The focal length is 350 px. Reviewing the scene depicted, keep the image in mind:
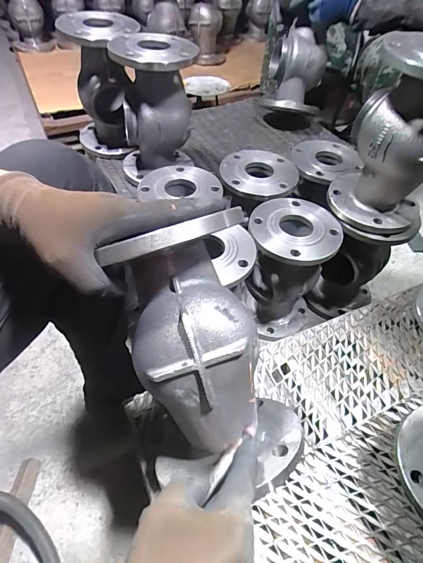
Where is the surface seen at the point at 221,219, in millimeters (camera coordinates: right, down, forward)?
(9, -56, 317)

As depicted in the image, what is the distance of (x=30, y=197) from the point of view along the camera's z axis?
1.003ft

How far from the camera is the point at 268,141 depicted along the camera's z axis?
3.437 ft

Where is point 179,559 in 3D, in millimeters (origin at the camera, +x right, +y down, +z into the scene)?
(-20, 177, 223)

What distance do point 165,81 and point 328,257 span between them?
0.466m

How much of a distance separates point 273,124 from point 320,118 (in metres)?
0.552

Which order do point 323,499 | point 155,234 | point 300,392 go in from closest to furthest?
point 155,234, point 323,499, point 300,392

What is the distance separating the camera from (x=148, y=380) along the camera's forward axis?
0.335m

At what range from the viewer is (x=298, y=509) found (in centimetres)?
44.6

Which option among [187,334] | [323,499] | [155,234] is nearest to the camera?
[155,234]

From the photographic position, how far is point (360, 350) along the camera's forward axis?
60.0 centimetres

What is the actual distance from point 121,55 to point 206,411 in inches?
26.02

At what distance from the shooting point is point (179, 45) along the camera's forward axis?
0.708m

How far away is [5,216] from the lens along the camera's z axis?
303mm

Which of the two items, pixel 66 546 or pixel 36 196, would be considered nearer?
pixel 36 196

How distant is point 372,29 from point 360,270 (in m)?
0.669

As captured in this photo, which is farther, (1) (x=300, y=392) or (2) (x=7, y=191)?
(1) (x=300, y=392)

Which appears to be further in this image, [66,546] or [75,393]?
[75,393]

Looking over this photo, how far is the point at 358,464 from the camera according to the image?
48.4cm

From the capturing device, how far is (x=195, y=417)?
0.346m

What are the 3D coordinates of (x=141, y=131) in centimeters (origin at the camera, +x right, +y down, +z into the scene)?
(-15.6, -33.5, 78.5)

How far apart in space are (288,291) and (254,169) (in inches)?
11.76

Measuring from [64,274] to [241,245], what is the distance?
1.307ft
